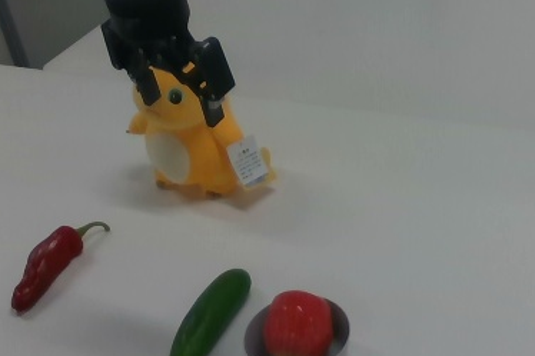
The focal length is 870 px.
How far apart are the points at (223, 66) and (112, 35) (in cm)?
13.2
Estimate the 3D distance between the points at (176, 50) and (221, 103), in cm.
7.6
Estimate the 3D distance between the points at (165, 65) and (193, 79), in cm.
3.2
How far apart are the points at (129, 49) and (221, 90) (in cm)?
13.8
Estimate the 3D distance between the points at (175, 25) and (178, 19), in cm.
0.6
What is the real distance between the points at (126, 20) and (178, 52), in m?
0.060
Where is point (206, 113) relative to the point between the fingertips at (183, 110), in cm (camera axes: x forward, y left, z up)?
-4.4, -3.0, -0.5
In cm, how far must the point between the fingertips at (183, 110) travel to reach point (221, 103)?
6.1
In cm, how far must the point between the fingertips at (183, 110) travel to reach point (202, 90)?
7.3
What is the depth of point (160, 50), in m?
0.860
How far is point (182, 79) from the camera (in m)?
0.866
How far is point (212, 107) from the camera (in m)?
0.887
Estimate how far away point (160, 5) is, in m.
0.814
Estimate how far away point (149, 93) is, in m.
0.948
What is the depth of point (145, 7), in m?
0.810
